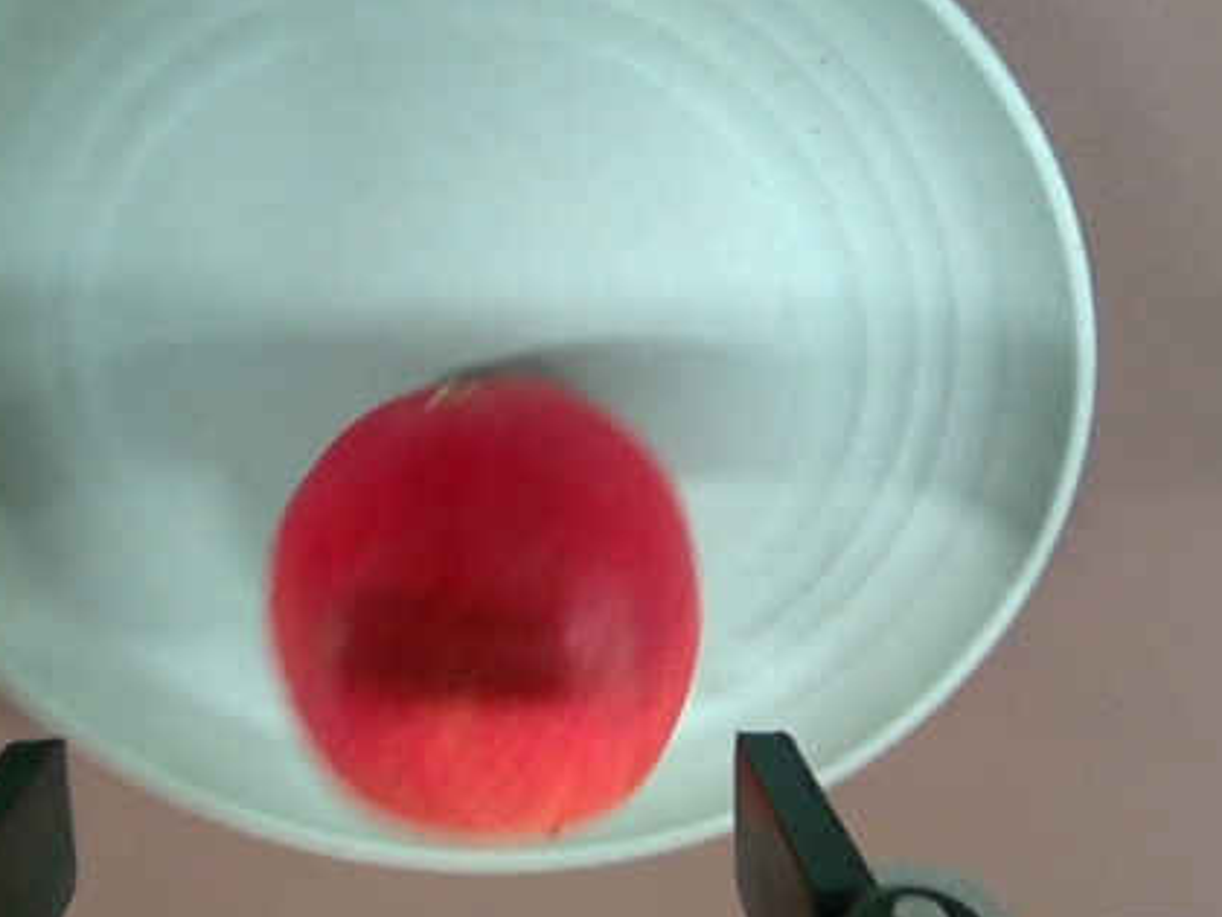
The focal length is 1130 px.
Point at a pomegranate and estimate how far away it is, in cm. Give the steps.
Position in the image: (484, 606)
Opposite edges: (269, 609), (699, 609)
Size in the image = 699 - 269 = 430 px
True size: about 7.1 cm
Depth = focal length * true size / size in the image = 1130 * 7.1 / 430 = 18.7 cm
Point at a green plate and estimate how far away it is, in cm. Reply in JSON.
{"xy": [414, 85], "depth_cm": 18.6}
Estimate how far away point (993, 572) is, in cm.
20.4
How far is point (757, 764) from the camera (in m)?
0.139
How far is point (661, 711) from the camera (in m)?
0.181
